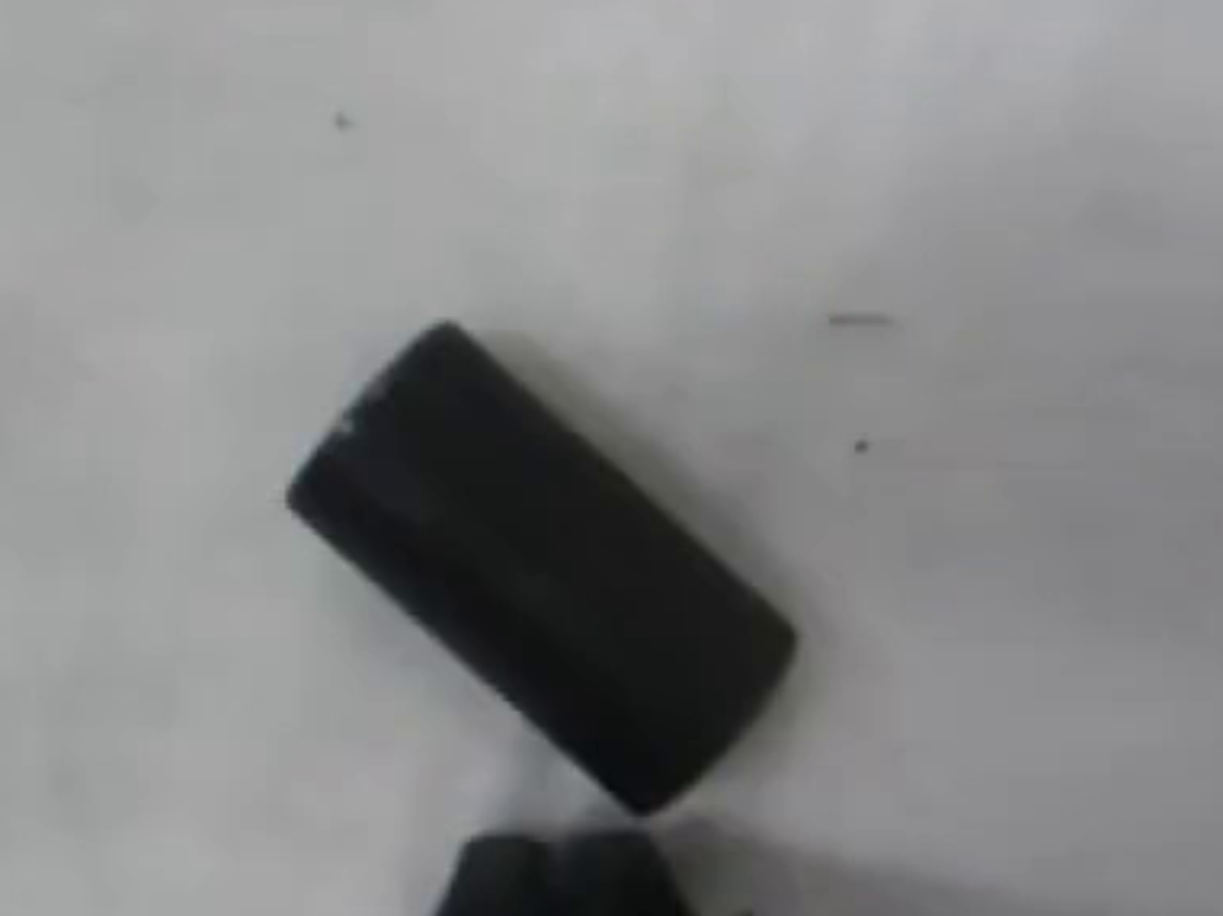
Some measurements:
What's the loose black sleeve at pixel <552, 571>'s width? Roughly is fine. 18mm.
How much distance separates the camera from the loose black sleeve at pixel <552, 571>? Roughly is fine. 111mm.
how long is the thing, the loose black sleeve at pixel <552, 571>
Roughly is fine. 36mm.
